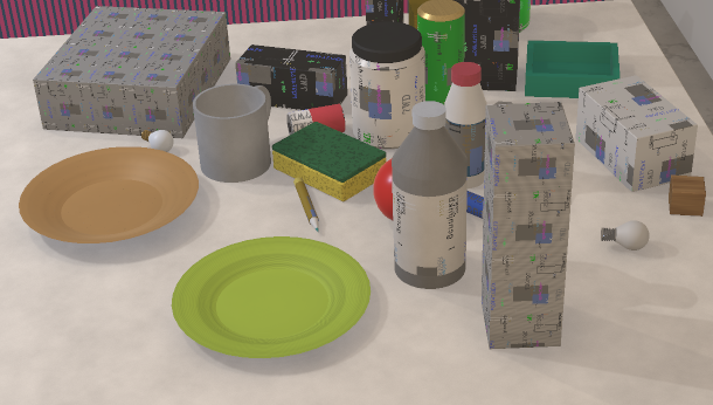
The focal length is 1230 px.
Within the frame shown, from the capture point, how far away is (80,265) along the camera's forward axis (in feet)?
4.005

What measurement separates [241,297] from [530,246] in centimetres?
29.0

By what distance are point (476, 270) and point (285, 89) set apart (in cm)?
39.0

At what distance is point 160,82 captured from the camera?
4.582 ft

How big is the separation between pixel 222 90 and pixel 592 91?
403 mm

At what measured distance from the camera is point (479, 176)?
130.8 centimetres

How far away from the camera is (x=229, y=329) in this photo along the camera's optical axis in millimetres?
1120

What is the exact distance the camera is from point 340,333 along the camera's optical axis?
1.094 metres

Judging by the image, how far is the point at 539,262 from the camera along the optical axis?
103.8 centimetres

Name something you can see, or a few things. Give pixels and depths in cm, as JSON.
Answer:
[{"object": "can", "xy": [441, 43], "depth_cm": 137.1}, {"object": "block", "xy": [686, 196], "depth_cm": 123.9}, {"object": "box", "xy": [295, 76], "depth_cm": 144.4}, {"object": "plate", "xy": [270, 297], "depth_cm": 115.8}]

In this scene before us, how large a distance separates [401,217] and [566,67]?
48.2 cm

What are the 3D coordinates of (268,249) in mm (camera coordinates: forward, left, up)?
(1210, 87, -46)

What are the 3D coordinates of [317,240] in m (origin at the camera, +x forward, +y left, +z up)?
(1.241, 0.039, -0.038)

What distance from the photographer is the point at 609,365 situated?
106.6cm

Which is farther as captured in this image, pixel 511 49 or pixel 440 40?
pixel 511 49

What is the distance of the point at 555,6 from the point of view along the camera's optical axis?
66.32 inches
